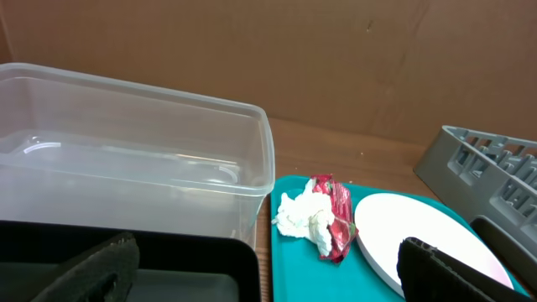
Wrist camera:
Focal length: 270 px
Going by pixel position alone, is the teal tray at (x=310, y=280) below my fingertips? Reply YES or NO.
YES.

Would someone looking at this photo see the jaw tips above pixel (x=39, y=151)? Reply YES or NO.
NO.

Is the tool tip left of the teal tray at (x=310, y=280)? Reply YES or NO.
YES.

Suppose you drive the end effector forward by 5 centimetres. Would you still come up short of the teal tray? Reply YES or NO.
YES.

